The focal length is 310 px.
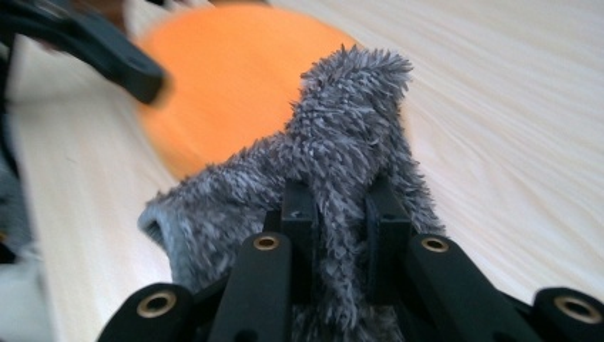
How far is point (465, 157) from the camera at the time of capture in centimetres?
20.3

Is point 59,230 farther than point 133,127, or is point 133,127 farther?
point 133,127

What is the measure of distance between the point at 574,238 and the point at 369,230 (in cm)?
15.6

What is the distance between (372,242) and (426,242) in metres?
0.013

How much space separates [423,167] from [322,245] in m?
0.142

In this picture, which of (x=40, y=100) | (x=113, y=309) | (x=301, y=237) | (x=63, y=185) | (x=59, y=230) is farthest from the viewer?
(x=40, y=100)

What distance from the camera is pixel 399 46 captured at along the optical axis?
286 mm

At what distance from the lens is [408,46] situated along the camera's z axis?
0.285m

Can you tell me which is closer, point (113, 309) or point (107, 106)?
point (113, 309)

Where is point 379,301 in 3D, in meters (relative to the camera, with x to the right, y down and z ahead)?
(0.019, 0.032, 0.076)

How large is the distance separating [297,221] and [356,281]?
0.023m

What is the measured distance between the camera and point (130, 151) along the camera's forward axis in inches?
9.00

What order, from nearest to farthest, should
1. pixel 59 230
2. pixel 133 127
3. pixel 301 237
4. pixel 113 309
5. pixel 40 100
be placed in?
pixel 301 237
pixel 113 309
pixel 59 230
pixel 133 127
pixel 40 100

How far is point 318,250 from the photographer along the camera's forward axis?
8.0cm

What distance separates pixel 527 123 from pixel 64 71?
16.00 inches

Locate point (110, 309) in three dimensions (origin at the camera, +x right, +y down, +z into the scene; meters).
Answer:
(-0.100, 0.073, 0.160)

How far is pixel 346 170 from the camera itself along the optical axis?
0.082 meters

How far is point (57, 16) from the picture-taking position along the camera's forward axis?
0.402ft

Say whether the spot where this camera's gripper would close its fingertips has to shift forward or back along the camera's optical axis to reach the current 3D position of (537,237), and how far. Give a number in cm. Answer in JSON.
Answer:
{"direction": "forward", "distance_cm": 5.4}

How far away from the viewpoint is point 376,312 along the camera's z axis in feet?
0.260

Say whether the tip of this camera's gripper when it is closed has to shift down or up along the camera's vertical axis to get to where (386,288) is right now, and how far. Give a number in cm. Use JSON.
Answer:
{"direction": "down", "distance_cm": 2.2}

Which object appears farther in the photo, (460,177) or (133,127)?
(133,127)

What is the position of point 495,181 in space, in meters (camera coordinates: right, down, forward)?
(0.119, 0.007, 0.189)

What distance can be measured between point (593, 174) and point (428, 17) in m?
0.209

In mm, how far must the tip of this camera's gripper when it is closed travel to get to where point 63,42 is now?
121

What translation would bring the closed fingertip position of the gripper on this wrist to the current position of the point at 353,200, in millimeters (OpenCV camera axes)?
(5, 1, -30)

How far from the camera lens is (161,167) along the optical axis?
0.217 metres
